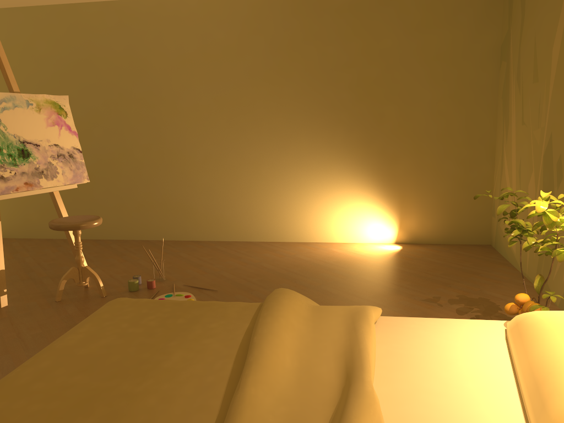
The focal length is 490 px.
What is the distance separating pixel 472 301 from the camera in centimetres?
319

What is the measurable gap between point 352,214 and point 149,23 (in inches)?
107

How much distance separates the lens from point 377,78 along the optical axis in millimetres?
4520

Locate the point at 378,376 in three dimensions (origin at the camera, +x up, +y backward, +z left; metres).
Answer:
(-0.51, -1.52, -0.30)

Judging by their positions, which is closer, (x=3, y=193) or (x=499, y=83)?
(x=3, y=193)

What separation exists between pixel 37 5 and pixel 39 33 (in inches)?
10.4

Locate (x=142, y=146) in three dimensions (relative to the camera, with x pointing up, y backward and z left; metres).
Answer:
(0.66, -4.99, 1.42)

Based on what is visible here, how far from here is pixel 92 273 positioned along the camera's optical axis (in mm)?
3428

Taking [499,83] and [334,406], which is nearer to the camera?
[334,406]

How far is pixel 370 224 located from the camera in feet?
15.6

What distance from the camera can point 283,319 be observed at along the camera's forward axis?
68.8 inches

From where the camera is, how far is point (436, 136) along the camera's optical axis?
453cm

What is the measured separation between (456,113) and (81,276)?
11.3ft

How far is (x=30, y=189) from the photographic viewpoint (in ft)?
11.6

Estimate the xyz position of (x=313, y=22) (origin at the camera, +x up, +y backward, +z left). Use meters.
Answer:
(1.75, -4.52, -0.29)

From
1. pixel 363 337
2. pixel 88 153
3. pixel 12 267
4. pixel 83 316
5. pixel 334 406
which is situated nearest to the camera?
pixel 334 406

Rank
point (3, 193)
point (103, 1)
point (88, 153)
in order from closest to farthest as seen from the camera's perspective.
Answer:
point (3, 193), point (103, 1), point (88, 153)

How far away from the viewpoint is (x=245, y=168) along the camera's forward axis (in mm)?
4863

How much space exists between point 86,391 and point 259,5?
4013 mm

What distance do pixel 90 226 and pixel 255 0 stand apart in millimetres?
2635

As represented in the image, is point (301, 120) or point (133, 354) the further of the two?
point (301, 120)

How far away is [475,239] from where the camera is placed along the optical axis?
4.64m

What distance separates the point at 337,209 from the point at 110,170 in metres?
2.38
